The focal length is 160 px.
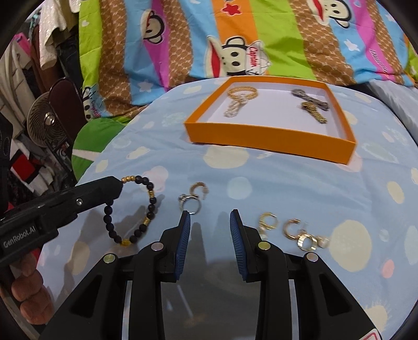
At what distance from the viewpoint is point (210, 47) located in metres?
0.42

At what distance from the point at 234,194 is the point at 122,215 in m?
0.13

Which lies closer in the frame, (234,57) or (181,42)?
(234,57)

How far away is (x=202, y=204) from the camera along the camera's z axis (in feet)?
0.51

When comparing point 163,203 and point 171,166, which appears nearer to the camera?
point 163,203

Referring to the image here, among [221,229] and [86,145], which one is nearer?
[221,229]

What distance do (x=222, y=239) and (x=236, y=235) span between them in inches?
1.35

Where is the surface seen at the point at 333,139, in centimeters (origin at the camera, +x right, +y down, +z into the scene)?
(12.4, -3.6, 12.4)

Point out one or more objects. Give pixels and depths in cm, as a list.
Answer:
- orange tray [269,142]: 16.8 cm
- bed [288,183]: 14.4 cm

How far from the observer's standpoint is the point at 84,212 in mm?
191

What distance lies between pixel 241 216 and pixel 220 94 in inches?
9.24

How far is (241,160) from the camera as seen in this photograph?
0.18m

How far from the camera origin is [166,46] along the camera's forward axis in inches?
19.35

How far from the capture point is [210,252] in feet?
0.40

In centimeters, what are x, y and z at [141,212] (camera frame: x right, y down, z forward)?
(-7.7, 4.0, 16.7)

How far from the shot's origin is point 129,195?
0.619ft

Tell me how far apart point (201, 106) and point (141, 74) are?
0.47 metres

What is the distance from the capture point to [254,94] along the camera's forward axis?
27.7cm
